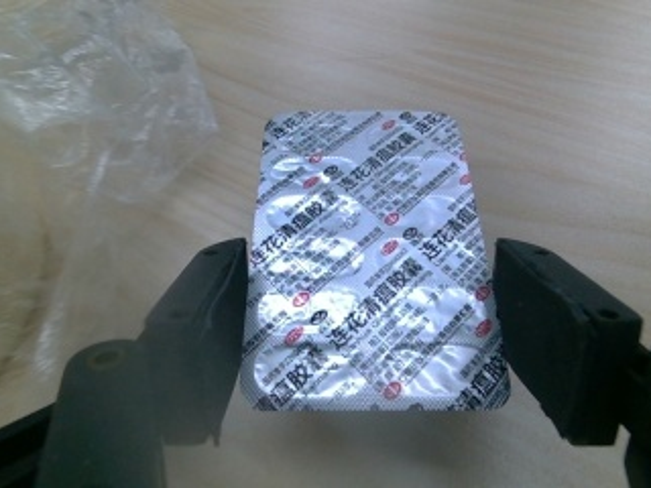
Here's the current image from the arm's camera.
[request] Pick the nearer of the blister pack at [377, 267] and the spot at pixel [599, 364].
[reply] spot at pixel [599, 364]
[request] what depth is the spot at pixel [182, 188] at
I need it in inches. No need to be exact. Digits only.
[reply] 7
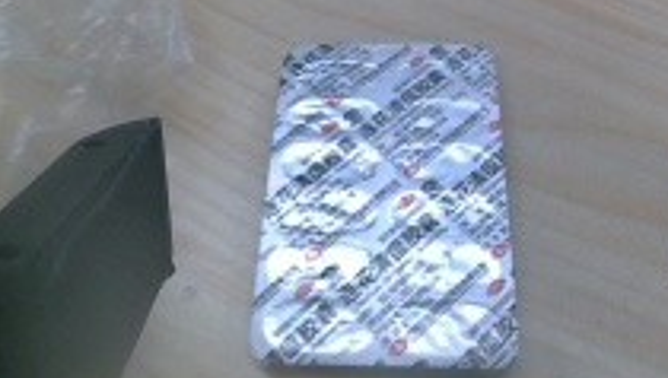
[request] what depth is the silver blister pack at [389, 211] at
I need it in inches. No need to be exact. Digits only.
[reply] 6
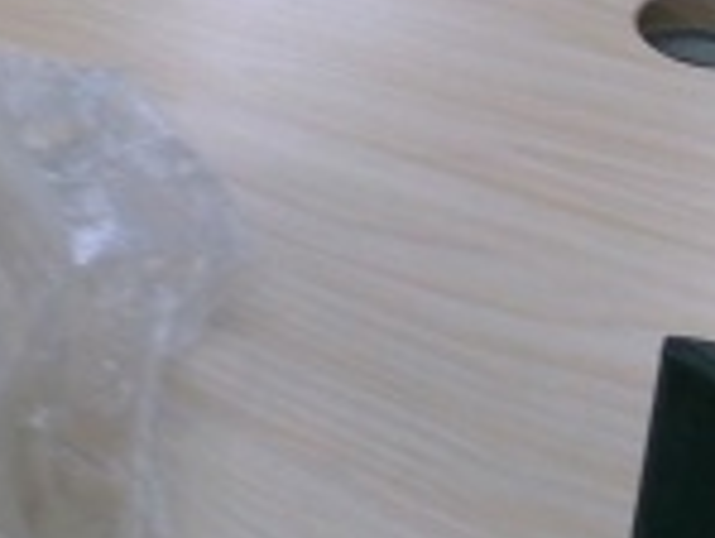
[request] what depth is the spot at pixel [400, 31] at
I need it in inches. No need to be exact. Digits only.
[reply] 16
